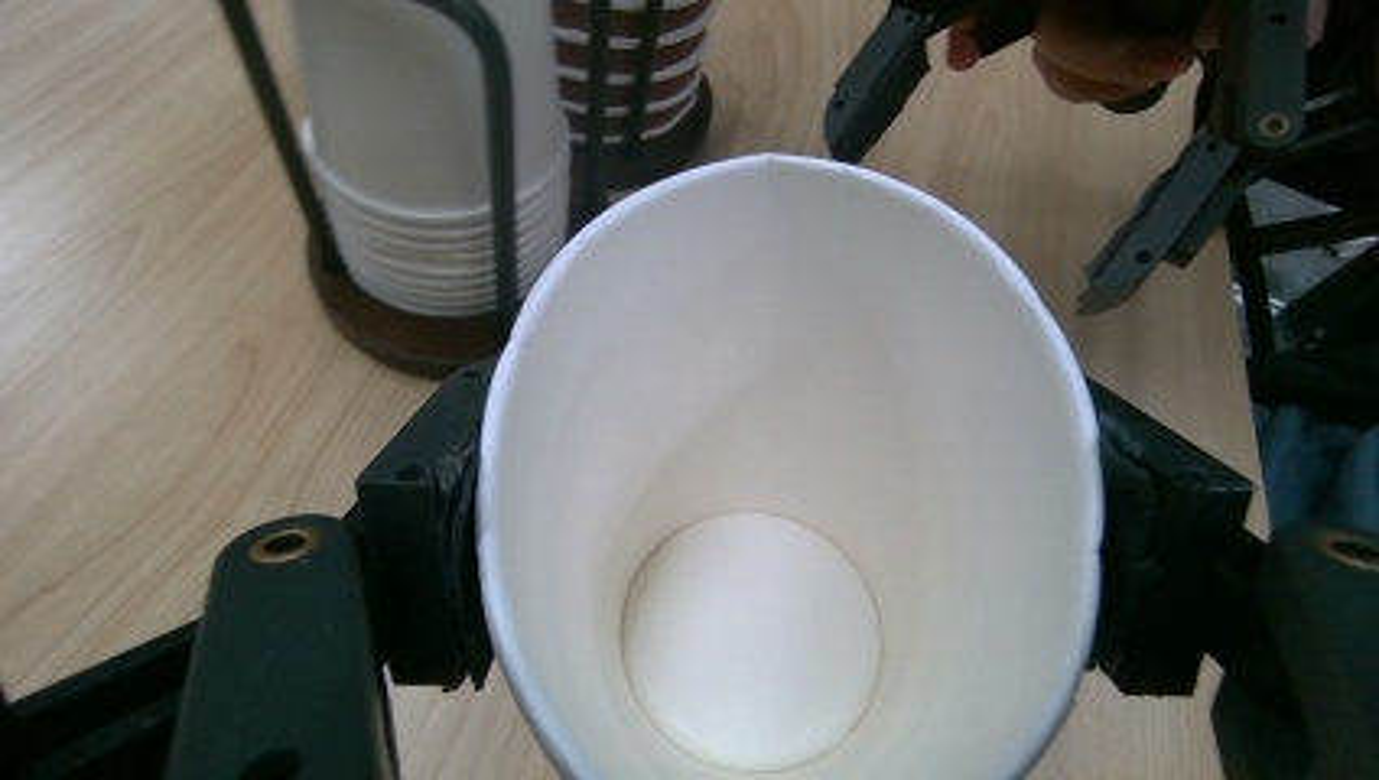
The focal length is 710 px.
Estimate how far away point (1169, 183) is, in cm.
15.1
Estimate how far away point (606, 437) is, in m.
0.095
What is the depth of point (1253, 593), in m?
0.064
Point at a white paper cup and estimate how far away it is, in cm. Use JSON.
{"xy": [782, 472], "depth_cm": 12.3}
